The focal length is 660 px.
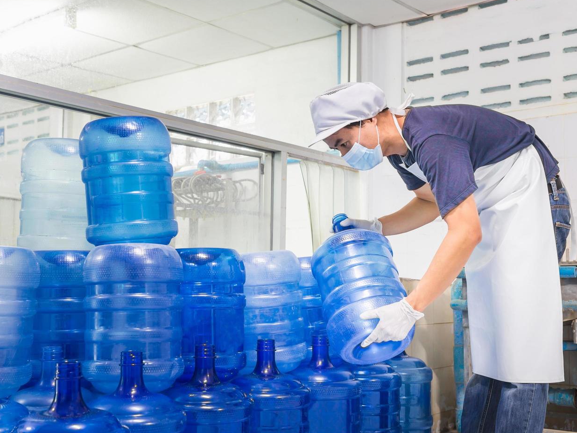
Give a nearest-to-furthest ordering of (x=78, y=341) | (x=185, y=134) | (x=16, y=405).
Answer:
(x=16, y=405)
(x=78, y=341)
(x=185, y=134)

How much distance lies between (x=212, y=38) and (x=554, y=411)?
9.27 ft

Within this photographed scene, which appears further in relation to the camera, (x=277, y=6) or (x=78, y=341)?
(x=277, y=6)

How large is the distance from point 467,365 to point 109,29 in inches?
92.6

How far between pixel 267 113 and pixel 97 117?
127 cm

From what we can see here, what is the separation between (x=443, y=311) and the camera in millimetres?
3730

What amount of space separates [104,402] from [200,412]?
278 millimetres

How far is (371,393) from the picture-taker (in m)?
2.59

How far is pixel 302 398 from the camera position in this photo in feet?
6.82

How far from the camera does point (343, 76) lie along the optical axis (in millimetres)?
4369

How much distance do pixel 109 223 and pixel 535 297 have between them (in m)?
1.37

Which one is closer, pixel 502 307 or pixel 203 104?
pixel 502 307

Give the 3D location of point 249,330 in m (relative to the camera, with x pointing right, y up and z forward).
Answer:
(-0.14, -0.39, 2.27)

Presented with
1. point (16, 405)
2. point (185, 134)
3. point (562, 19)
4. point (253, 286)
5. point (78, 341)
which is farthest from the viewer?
point (562, 19)

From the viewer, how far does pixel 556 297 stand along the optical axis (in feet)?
6.86

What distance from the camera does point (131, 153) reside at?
2.24 m

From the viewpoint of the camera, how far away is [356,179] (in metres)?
4.37

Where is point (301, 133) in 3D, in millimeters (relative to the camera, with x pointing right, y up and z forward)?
(80, 504, 3992)

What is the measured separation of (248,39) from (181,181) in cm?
113

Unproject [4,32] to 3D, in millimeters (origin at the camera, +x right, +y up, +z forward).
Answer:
(-1084, 700, 2497)

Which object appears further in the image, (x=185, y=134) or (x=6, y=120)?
(x=185, y=134)

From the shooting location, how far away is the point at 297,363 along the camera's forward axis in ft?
7.62

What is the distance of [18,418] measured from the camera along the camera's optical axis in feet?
5.08
